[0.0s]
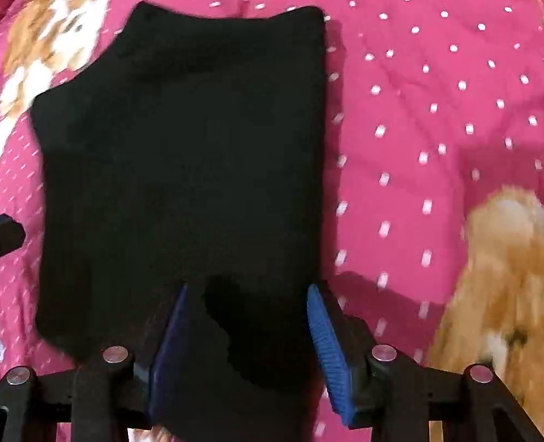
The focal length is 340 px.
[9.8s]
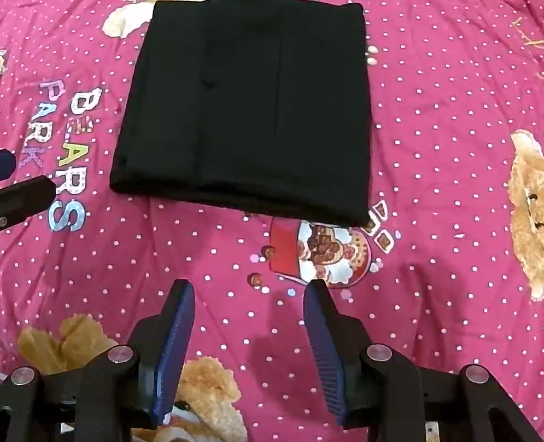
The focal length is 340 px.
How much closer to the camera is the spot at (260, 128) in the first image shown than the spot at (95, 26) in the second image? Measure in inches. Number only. 6.2
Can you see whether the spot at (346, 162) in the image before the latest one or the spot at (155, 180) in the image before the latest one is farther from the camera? spot at (155, 180) in the image before the latest one
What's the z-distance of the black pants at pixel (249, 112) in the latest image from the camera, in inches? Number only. 9.8
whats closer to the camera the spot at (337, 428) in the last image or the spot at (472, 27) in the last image spot at (337, 428) in the last image
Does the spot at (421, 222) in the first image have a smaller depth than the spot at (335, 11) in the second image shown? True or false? True.
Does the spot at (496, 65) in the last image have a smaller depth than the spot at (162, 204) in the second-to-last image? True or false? False.
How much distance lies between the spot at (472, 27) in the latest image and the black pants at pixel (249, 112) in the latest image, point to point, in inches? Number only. 11.0
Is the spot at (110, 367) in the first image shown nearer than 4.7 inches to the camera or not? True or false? True.
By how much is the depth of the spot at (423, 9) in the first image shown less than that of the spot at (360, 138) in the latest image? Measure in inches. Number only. 4.5
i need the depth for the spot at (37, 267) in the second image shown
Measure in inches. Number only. 9.6
